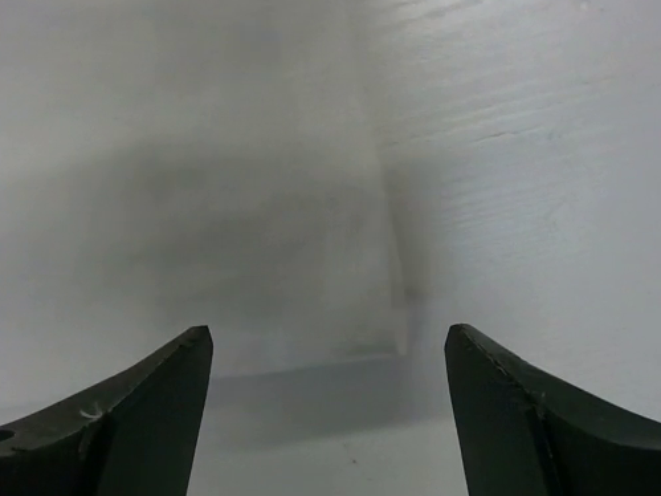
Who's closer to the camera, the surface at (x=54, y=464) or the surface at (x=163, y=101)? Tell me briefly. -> The surface at (x=54, y=464) is in front.
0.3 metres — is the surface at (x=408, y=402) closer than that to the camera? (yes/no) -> Yes
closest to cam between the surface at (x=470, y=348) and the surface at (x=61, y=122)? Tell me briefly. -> The surface at (x=470, y=348) is the nearer one.
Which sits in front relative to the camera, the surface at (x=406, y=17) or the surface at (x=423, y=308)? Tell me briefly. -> The surface at (x=406, y=17), by the look of it.
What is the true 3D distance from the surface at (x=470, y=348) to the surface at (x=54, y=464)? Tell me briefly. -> Close to 0.087 metres.
